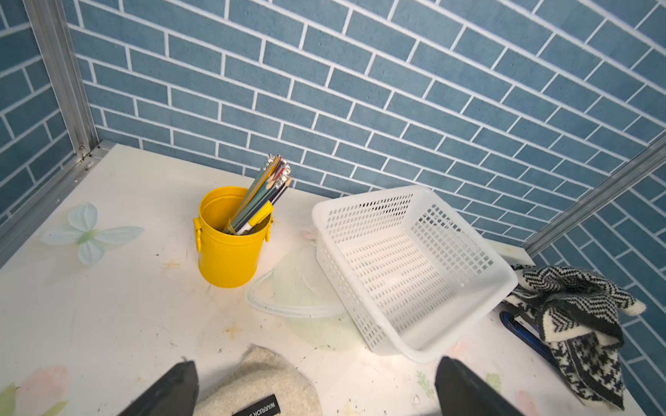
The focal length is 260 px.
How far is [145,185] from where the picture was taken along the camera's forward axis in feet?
1.459

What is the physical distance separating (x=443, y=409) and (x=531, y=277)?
0.558m

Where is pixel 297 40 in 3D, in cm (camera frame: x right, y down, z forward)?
(-6.2, -26.0, 43.2)

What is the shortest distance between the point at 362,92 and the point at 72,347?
1.784 ft

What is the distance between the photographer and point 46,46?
375 mm

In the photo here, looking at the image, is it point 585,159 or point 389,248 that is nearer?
point 389,248

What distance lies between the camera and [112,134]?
50.3cm

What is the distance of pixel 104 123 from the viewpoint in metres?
0.489

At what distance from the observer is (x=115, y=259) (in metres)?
0.341

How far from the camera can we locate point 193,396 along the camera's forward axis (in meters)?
0.084

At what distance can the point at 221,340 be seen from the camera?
12.74 inches

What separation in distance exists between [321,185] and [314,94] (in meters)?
0.203

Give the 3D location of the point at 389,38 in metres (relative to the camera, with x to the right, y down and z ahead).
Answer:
(0.093, -0.264, 0.443)

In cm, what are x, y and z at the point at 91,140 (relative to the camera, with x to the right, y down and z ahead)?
(-48.1, -12.6, 48.1)

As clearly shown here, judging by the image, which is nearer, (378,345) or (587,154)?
(378,345)

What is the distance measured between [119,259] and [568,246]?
1.042 meters

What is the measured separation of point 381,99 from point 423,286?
0.357 meters

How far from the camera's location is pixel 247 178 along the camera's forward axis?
1.821ft

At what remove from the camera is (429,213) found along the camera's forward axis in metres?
0.580

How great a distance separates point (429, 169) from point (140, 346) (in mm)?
618

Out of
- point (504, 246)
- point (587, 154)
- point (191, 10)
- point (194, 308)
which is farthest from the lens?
point (504, 246)

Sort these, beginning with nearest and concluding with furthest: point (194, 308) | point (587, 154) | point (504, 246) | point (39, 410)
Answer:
point (39, 410), point (194, 308), point (587, 154), point (504, 246)

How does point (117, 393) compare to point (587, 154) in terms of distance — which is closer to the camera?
point (117, 393)
